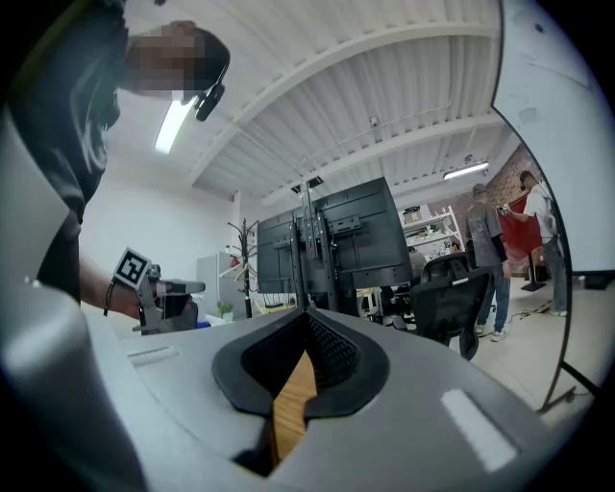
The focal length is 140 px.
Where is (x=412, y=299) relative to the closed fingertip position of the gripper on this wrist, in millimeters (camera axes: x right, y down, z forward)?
(561, 252, 525)

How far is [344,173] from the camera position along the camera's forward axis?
2554 mm

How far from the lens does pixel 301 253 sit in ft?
3.330

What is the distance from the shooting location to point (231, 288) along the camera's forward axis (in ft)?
5.231

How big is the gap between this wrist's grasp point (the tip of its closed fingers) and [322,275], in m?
0.808

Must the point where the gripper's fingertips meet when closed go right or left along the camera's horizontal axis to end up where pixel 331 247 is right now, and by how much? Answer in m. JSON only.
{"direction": "right", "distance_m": 0.146}

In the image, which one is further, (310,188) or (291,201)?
(291,201)

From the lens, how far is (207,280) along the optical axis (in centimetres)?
160.6

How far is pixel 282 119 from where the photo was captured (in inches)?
57.45

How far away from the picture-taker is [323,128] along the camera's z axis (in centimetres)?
165.5

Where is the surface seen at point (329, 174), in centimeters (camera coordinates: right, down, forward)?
(37.6, -115.4, 234.6)

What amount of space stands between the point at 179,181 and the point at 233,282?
196.2 cm

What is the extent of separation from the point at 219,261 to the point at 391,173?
3.492 metres

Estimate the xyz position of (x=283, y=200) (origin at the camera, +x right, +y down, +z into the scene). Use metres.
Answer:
(-0.517, -0.911, 3.121)

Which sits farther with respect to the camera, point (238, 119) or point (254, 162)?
point (254, 162)

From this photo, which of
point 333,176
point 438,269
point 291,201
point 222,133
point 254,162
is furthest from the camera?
point 291,201

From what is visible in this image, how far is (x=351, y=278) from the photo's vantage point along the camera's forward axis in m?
0.812

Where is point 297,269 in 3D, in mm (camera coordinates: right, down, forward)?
(-61, 175, 887)

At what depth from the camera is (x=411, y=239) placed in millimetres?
2952

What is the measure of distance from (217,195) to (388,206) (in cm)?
283.3

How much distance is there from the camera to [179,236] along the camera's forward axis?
5.693ft

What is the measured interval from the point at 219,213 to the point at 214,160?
0.940m

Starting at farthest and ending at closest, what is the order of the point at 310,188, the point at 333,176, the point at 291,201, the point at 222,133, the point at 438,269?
the point at 291,201, the point at 333,176, the point at 222,133, the point at 310,188, the point at 438,269

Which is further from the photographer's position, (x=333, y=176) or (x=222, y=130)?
(x=333, y=176)

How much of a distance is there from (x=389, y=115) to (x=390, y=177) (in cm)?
156.8

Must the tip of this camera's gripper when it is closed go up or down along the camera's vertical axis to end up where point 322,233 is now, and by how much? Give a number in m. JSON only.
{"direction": "up", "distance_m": 0.096}

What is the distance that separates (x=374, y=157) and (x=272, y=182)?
1896mm
